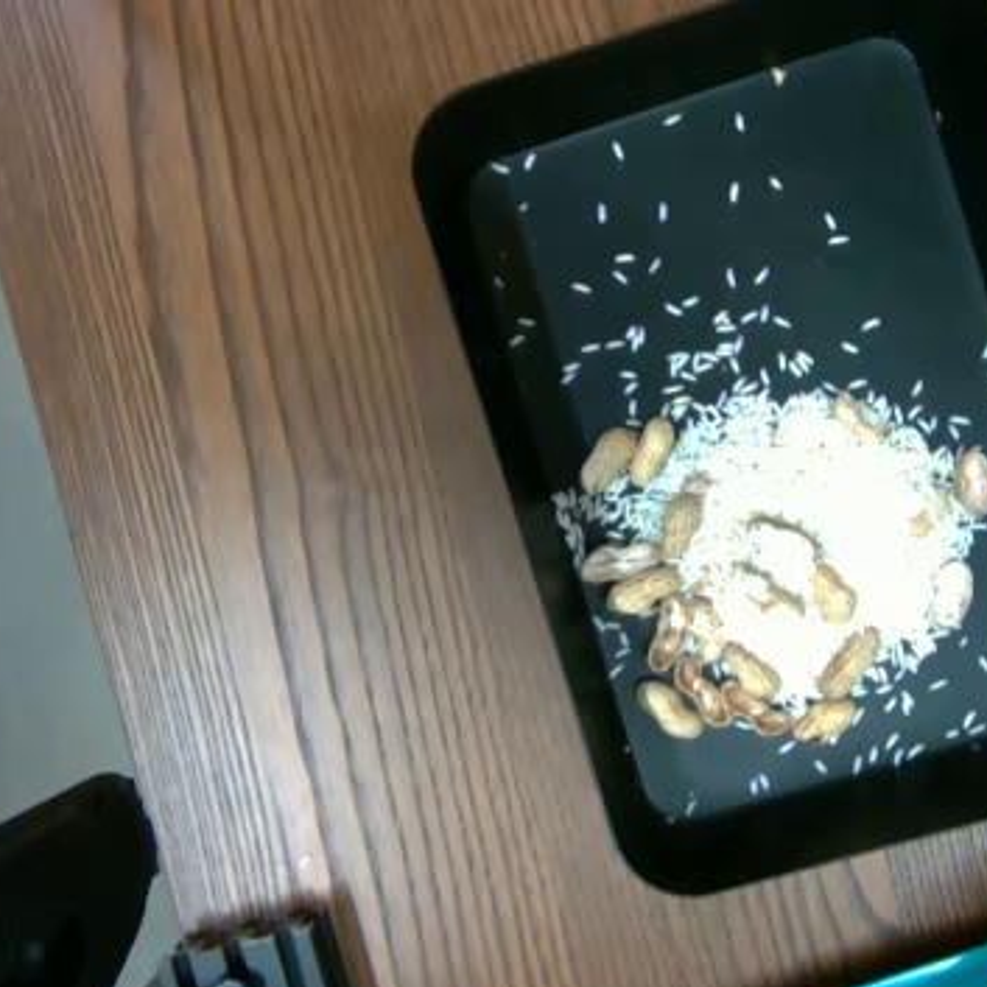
Tell me the horizontal and vertical moves to align the end effector with the black tray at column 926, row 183. I need it in millimeters.
=> The move is 120mm right and 34mm up.
how far do the fingers have to go forward to get to the black tray
I need it in millimeters.
=> I'd say 262mm.
